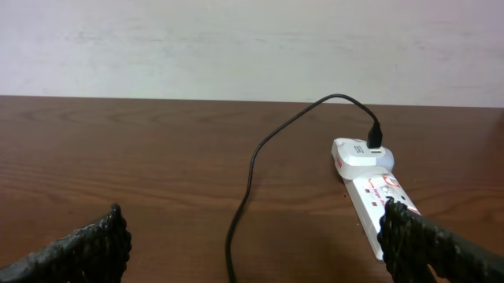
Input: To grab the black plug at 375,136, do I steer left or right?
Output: Right, as far as I can tell.
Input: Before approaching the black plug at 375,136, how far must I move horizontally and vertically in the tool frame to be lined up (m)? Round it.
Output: It's 0.16 m right and 0.06 m down in the gripper's frame.
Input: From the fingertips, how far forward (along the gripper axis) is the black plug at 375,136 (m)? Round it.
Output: 0.23 m.
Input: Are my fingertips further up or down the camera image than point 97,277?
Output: In the camera image, the fingertips appear further up.
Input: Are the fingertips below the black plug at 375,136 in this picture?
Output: Yes.
